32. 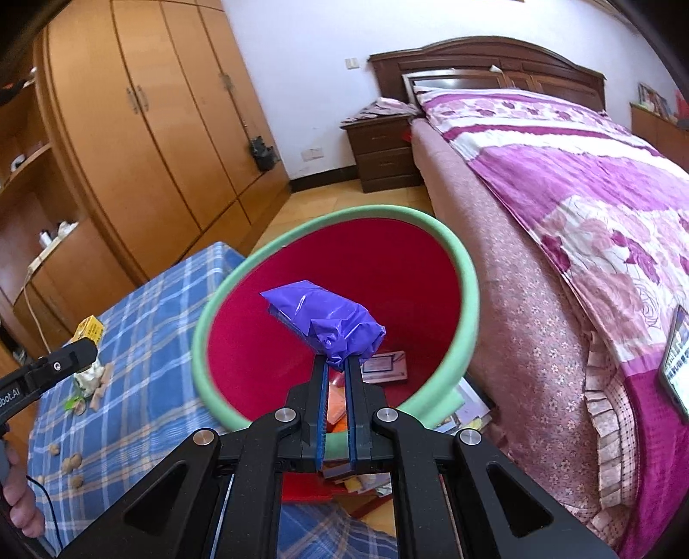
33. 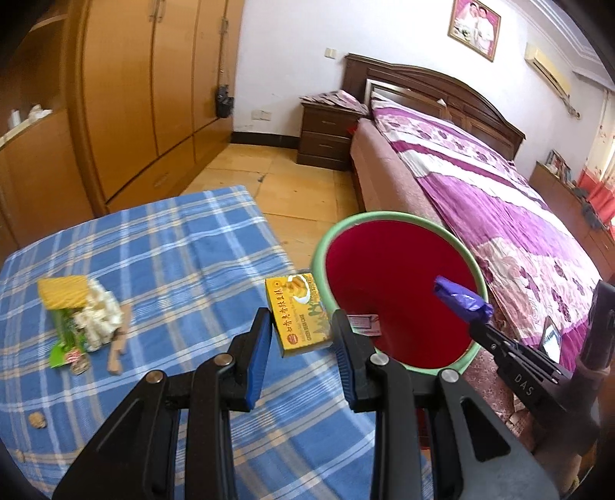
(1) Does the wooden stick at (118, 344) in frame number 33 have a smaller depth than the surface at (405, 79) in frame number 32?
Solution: yes
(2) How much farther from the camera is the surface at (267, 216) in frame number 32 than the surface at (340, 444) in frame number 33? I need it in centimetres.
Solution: 162.9 cm
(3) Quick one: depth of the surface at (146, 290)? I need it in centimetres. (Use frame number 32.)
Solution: 40.6 cm
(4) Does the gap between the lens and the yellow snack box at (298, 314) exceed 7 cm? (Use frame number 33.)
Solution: yes
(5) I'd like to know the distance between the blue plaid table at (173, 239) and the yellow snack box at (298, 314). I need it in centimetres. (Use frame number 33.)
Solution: 25.2 cm
